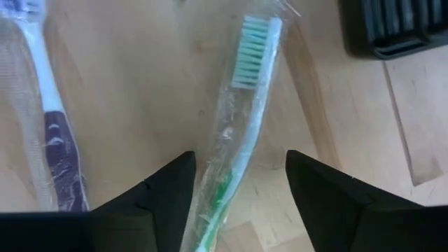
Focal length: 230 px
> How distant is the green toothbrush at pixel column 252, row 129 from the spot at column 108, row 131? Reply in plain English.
The distance separating the spot at column 108, row 131 and the green toothbrush at pixel column 252, row 129 is roughly 0.060m.
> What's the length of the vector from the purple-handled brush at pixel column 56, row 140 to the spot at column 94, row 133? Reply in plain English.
The direct distance between the purple-handled brush at pixel column 56, row 140 and the spot at column 94, row 133 works out to 0.024m.
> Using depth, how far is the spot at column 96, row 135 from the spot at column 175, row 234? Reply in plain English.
The direct distance between the spot at column 96, row 135 and the spot at column 175, row 234 works out to 0.051m.
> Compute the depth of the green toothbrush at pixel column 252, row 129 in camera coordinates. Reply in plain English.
From the lens, the green toothbrush at pixel column 252, row 129 is about 0.100m away.
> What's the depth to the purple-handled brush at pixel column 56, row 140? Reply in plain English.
Along the camera's viewing axis, the purple-handled brush at pixel column 56, row 140 is 0.101m out.
